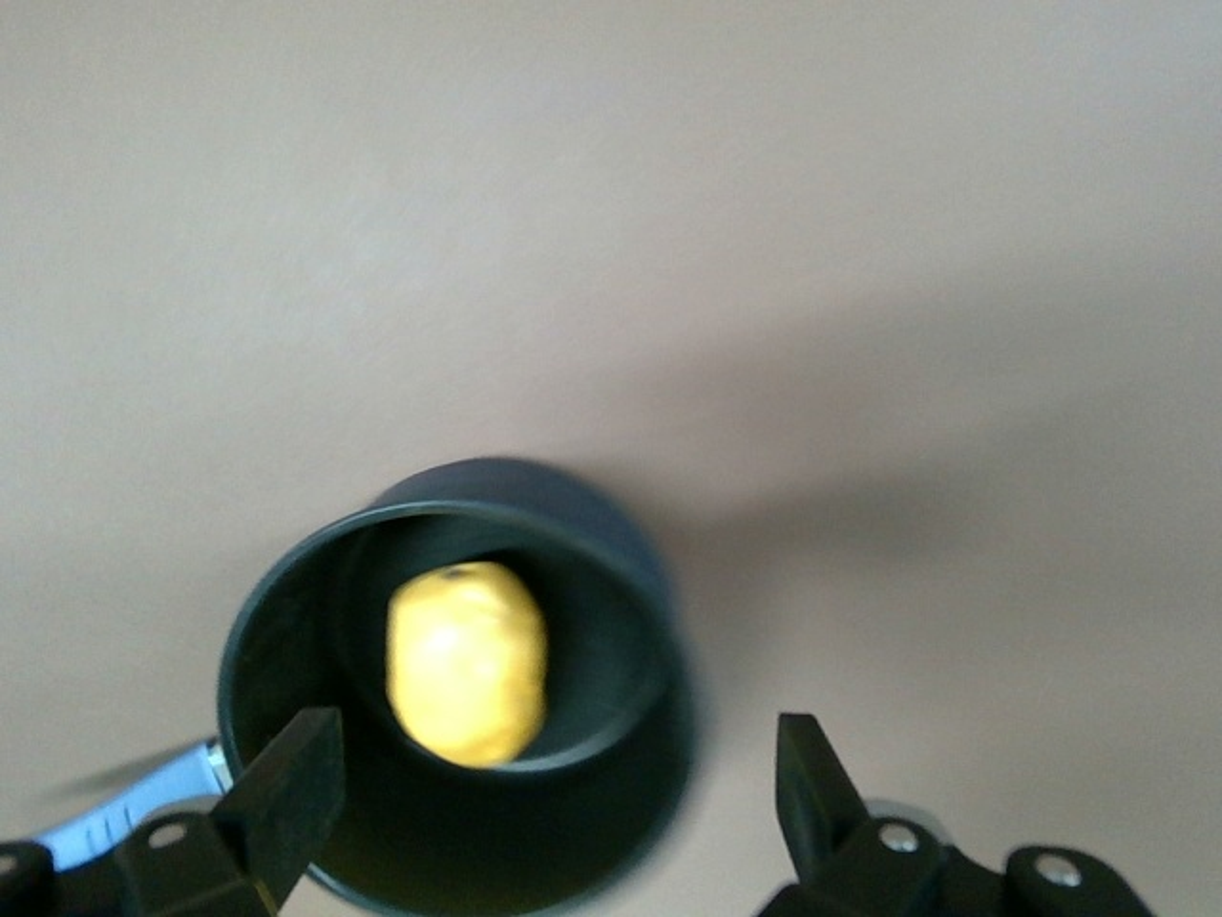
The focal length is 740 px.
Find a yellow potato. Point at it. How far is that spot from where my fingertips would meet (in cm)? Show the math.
Where the fingertips would meet: at (567, 730), depth ≈ 16.4 cm
Yellow potato: at (464, 629), depth ≈ 28.0 cm
Forward = object depth − fingertip depth = 28.0 − 16.4 = 11.6 cm
Right of the fingertips ≈ -4.6 cm
Down from the fingertips ≈ 0.4 cm
Straight-line distance = √(forward² + right² + down²) = √(11.6² + (-4.6)² + 0.4²) = 12.5 cm
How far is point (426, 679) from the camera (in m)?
0.279
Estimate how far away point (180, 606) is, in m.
0.342
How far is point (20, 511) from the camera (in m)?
0.336
